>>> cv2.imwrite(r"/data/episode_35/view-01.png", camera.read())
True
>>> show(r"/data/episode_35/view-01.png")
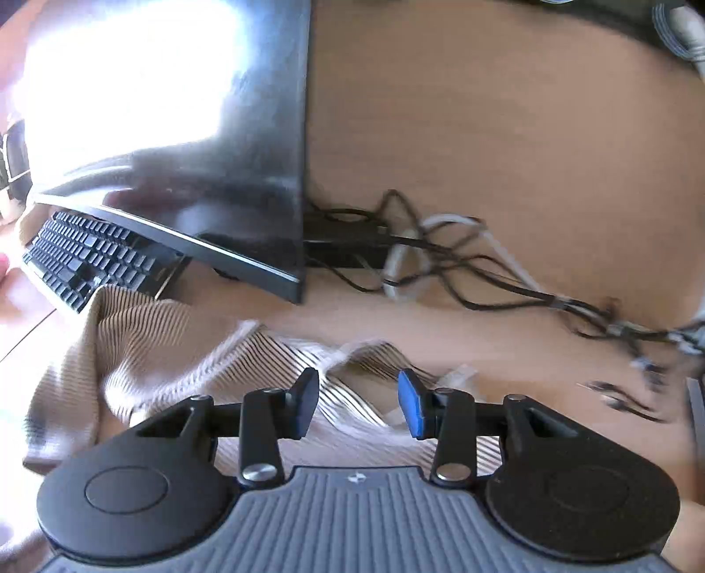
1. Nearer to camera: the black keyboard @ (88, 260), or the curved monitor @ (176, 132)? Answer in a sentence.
Pretty sure it's the curved monitor.
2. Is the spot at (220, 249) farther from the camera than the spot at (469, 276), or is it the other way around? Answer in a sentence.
The spot at (469, 276) sits farther back.
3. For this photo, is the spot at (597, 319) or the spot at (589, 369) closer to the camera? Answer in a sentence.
That's the spot at (589, 369).
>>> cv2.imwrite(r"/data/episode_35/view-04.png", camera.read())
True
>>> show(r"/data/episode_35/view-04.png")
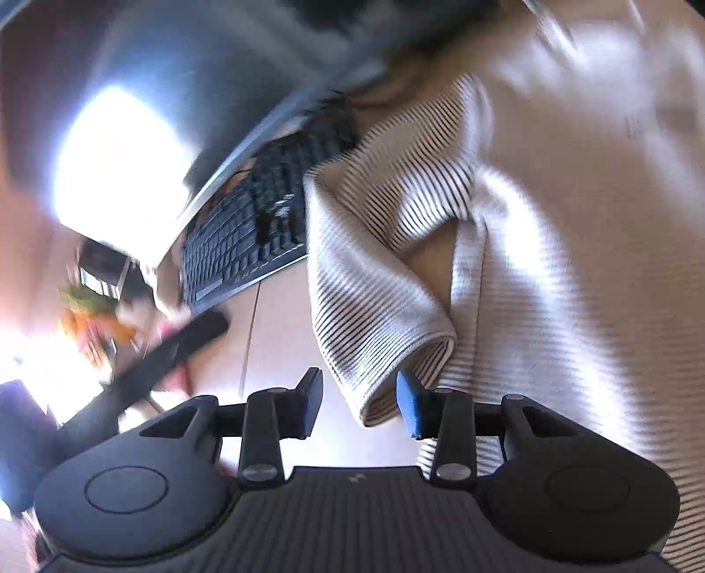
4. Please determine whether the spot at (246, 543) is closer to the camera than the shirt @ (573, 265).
yes
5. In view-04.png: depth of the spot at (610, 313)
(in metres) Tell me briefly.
Roughly 0.130 m.
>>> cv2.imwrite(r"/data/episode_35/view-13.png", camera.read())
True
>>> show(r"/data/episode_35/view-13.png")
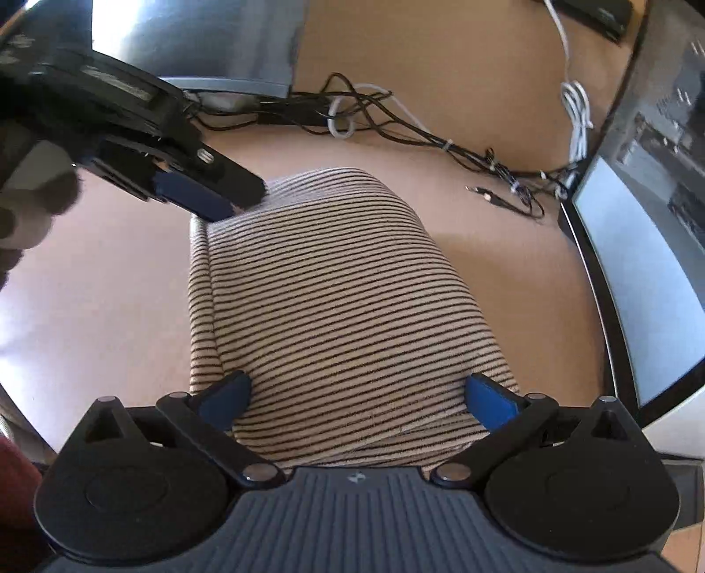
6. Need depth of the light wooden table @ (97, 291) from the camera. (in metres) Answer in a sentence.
Its depth is about 0.204 m.
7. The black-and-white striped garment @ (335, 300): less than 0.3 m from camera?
yes
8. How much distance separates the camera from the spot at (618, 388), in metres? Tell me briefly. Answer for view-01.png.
0.225 m or so.
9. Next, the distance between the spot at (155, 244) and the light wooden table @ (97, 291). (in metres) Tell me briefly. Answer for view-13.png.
Roughly 0.069 m in a straight line.
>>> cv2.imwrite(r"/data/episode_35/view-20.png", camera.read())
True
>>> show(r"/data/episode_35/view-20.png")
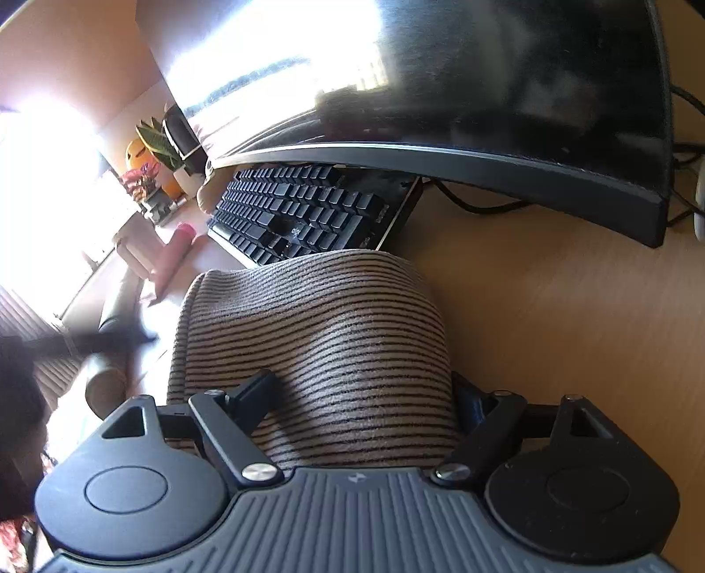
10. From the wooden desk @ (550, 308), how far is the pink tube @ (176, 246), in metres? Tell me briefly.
Best guess: 0.626 m.
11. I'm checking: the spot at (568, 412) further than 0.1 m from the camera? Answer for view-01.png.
yes
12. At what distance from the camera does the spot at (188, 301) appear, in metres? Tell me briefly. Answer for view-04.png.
Maybe 0.563 m.
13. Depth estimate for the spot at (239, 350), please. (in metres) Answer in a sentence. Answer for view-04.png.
The spot at (239, 350) sits about 0.390 m away.
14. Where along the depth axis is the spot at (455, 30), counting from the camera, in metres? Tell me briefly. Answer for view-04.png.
Looks like 0.262 m.
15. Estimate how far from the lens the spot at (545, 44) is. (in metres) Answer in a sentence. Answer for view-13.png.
It's 0.303 m away.
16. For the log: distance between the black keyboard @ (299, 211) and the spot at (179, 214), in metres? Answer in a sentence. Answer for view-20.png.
That's roughly 0.883 m.
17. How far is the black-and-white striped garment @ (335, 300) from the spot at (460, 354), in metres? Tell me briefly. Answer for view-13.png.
Straight line: 0.060 m.
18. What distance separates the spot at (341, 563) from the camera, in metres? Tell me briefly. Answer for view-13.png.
About 0.035 m.
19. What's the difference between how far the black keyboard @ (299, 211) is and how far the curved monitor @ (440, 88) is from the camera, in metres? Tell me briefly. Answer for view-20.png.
By about 0.183 m.
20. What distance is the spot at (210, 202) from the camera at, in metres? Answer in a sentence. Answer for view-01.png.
Its depth is about 0.208 m.
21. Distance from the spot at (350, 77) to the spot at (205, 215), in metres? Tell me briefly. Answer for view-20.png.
Close to 0.674 m.
